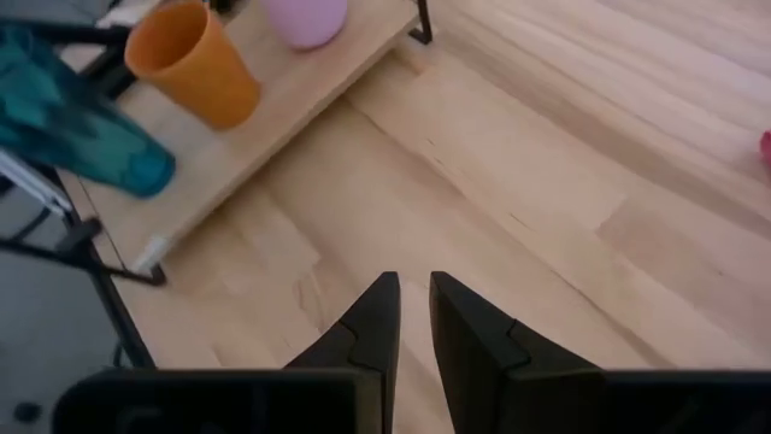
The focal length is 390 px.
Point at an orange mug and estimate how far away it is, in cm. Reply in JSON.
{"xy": [166, 35], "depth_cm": 37.7}
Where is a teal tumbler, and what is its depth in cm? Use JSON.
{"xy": [65, 130], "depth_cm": 31.1}
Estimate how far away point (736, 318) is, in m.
0.282
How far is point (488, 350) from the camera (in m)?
0.066
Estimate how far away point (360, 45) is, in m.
0.410
